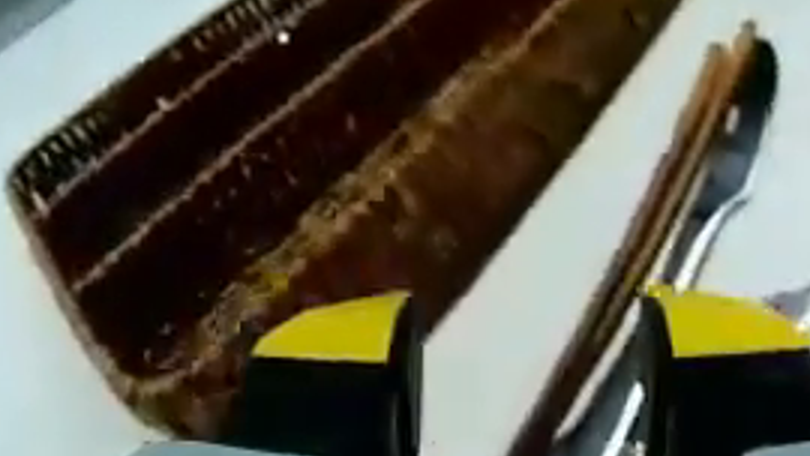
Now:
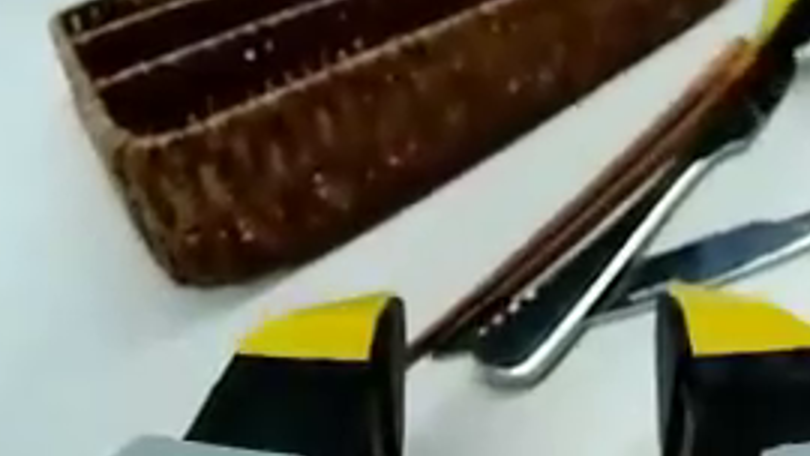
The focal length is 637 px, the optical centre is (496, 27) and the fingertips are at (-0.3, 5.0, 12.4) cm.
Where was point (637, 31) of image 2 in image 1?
[605, 68]
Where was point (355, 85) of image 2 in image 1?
[336, 260]
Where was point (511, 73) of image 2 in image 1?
[487, 168]
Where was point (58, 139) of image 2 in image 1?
[50, 318]
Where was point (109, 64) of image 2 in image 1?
[78, 255]
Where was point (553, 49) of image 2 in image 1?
[524, 127]
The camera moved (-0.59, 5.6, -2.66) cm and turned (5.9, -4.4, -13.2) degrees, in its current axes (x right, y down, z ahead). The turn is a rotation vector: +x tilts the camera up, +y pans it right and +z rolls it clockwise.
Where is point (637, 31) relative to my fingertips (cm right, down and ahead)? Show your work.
Match in image 1: (605, 68)
Lens distortion: small
Corrected for the turn = (605, 68) rotated by (-5.9, 4.4, 13.2) degrees = (637, 166)
Parallax in y = 166 - 31 = 135 px
Pixels from centre = 166 - 27 = 139 px
Depth = (focal length * move down - pixels from centre * move ahead) / parallax = (637 * 5.6 - 139 * (-2.66)) / 135 = (3567.2 - (-369.74)) / 135 = 3936.94 / 135 = 29.2 cm
Right of the camera = (x - centre x) * depth / focal length = (637 - 496) * 29.2 / 637 = 6.5 cm
Down from the camera = (y - centre y) * depth / focal length = (31 - 27) * 29.2 / 637 = 0.2 cm
Offset = (right, down, depth) - fingertips = (6.5, 0.2, 29.2) - (-0.3, 5.0, 12.4) = (6.8, -4.8, 16.8) cm
Between the fingers? no
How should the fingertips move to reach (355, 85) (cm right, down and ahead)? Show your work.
Match in image 1: (336, 260)
Lens distortion: noticeable, but triangulation still works here
Corrected for the turn = (336, 260) rotated by (-5.9, 4.4, 13.2) degrees = (324, 293)
Parallax in y = 293 - 85 = 208 px
Pixels from centre = 293 - 27 = 266 px
Depth = (focal length * move down - pixels from centre * move ahead) / parallax = (637 * 5.6 - 266 * (-2.66)) / 208 = (3567.2 - (-707.56)) / 208 = 4274.76 / 208 = 20.6 cm
Right of the camera = (x - centre x) * depth / focal length = (355 - 496) * 20.6 / 637 = -4.6 cm
Down from the camera = (y - centre y) * depth / focal length = (85 - 27) * 20.6 / 637 = 1.9 cm
Offset = (right, down, depth) - fingertips = (-4.6, 1.9, 20.6) - (-0.3, 5.0, 12.4) = (-4.3, -3.1, 8.2) cm
Between the fingers? no
